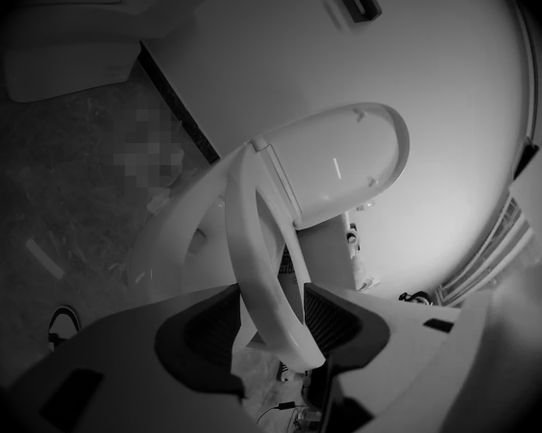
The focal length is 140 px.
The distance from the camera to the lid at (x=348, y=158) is 460 millimeters.
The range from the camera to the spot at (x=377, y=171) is 476 millimeters.
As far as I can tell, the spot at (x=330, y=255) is 489 millimeters from the camera.
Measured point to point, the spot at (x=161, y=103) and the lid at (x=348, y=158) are 1009 millimeters apart.
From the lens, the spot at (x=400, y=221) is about 869 millimeters away.
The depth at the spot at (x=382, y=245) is 1059 millimeters.
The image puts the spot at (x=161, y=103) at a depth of 582 millimeters.
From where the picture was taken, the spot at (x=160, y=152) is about 559 millimeters away.
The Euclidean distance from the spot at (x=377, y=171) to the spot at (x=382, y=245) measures 907 millimeters.
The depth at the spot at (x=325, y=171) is 496 millimeters.
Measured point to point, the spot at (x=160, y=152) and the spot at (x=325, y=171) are 742 millimeters apart.
